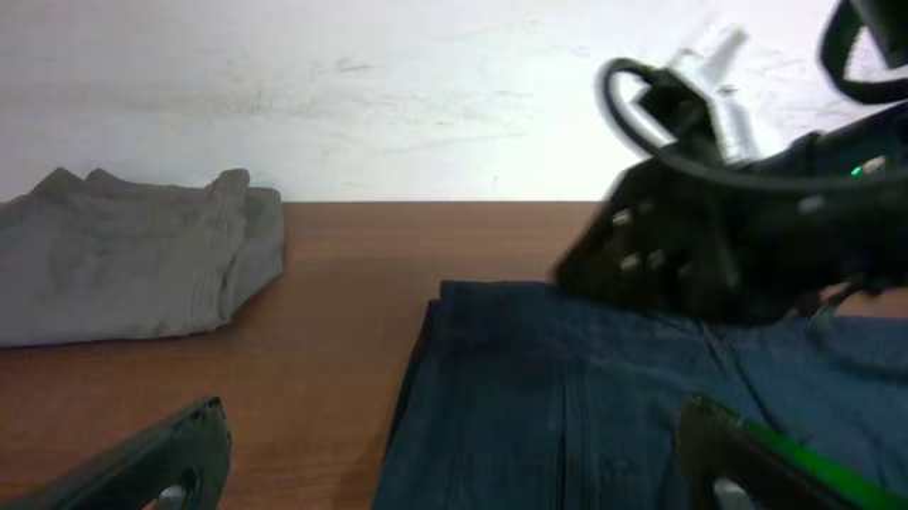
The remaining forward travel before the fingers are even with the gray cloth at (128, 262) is 29.9 cm.
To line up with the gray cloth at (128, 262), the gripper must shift left.
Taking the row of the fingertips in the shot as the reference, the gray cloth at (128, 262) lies above it.
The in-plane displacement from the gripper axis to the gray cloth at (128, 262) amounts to 29.8 cm left and 11.6 cm down.
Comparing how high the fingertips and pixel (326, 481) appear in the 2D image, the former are higher.
